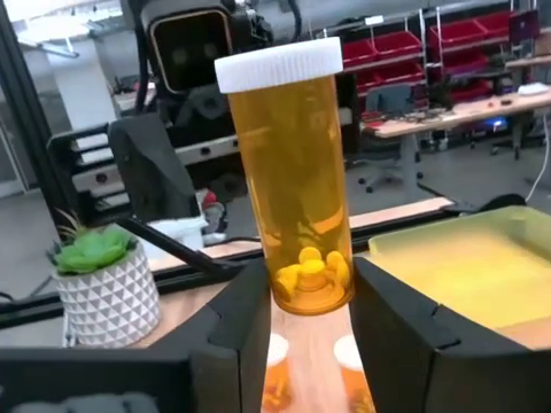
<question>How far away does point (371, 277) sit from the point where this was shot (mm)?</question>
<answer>90 mm</answer>
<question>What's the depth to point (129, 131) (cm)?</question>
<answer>18.4 cm</answer>
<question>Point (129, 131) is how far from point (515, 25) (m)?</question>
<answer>4.527 m</answer>
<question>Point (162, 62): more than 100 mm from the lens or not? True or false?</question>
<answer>true</answer>
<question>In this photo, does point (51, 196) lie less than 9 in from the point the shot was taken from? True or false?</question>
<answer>false</answer>
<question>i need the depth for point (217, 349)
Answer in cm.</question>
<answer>5.7 cm</answer>
